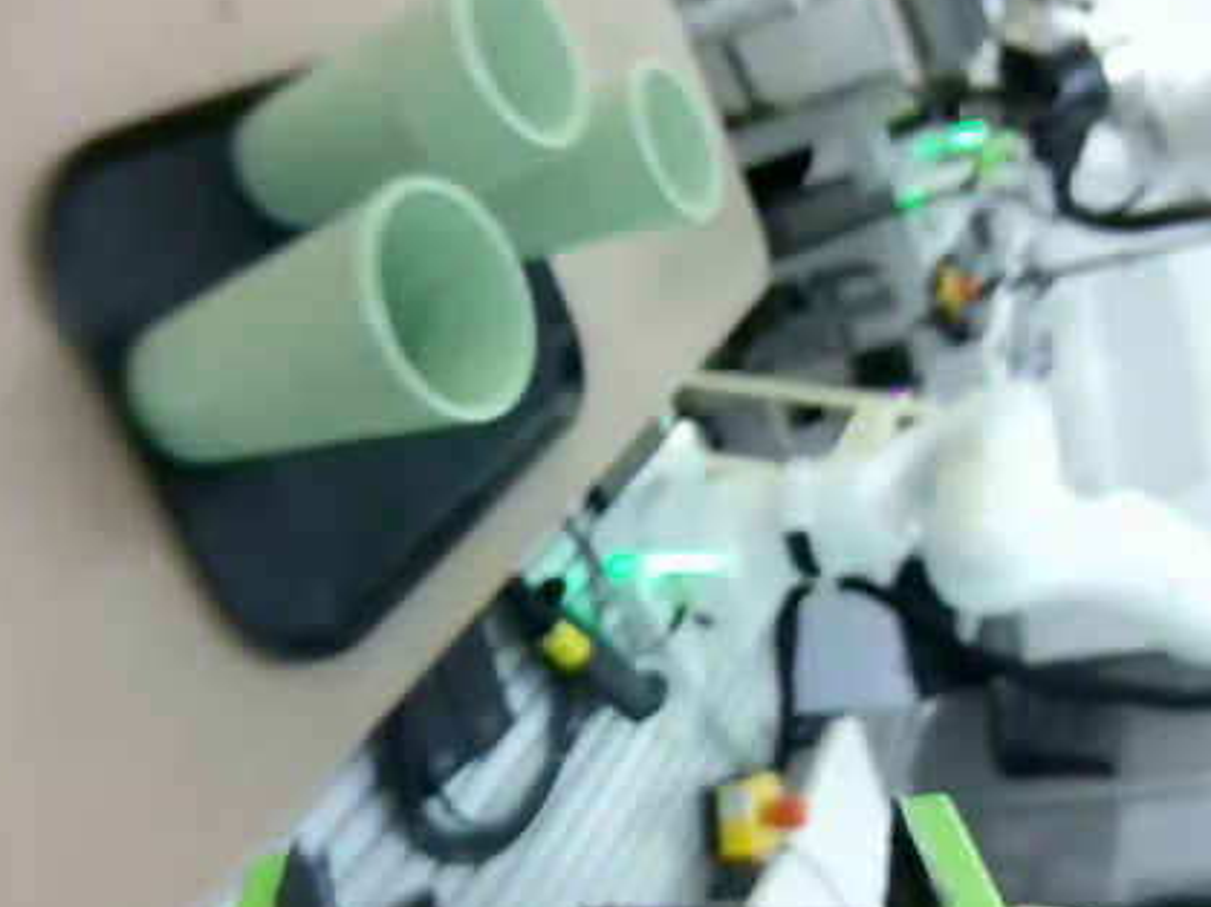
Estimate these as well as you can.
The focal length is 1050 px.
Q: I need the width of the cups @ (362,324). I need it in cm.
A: 7.8 cm, roughly.
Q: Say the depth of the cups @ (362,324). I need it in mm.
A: Roughly 334 mm.
